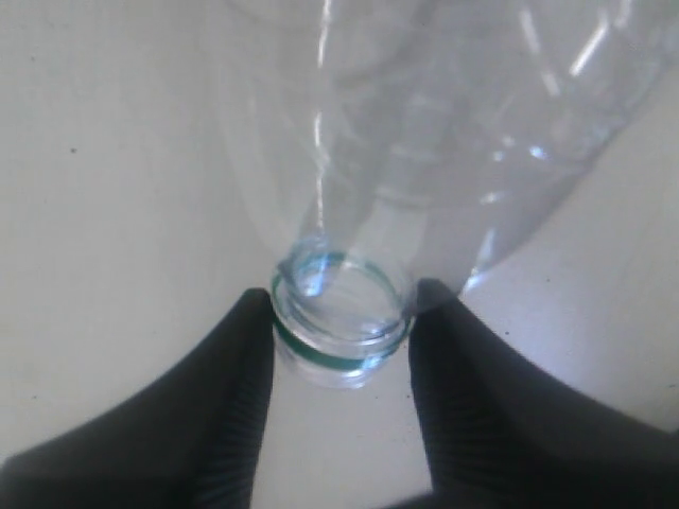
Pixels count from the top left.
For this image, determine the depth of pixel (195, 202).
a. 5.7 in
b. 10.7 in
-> a.
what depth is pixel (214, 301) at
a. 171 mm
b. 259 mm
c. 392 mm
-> a.
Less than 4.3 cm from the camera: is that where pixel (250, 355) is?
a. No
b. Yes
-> a.
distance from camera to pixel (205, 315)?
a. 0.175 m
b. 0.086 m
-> a.
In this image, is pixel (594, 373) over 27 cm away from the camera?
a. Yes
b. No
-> b.
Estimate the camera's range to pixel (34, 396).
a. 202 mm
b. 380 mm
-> a.
